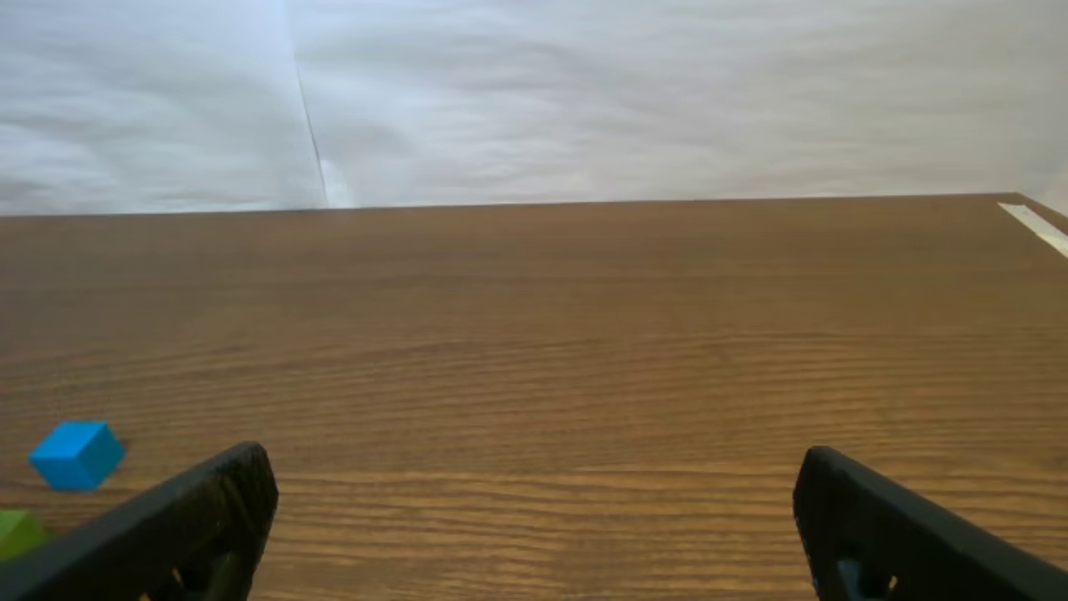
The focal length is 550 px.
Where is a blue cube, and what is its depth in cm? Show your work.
Position in the image: (75, 451)
Opposite edges: (56, 429), (102, 482)
Size in pixels = √((102 − 56)² + (482 − 429)²) = 70 px
True size ≈ 4.0 cm
Distance = focal length × true size / size in pixels = 550 × 4.0 / 70 = 31.4 cm
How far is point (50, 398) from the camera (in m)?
0.368
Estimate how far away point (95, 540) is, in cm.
6.7
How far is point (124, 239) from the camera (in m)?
0.572
